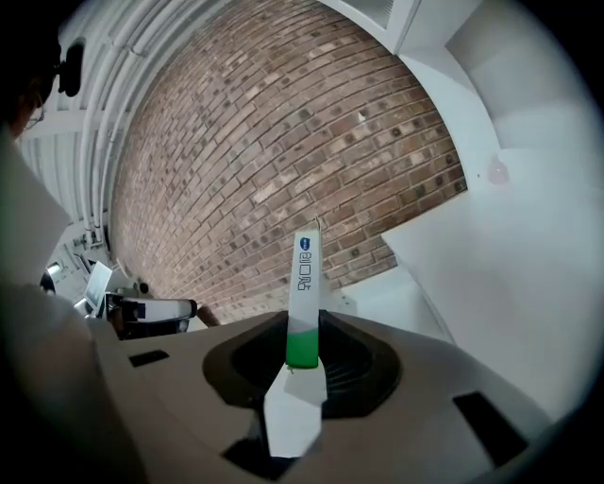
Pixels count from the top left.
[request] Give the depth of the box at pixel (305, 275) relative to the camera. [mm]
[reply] 112
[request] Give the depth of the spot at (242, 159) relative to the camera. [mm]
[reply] 549
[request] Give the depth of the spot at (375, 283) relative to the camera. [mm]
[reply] 455
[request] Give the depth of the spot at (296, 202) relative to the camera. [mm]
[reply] 576
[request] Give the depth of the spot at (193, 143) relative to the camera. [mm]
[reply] 555
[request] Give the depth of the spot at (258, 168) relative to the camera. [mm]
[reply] 553
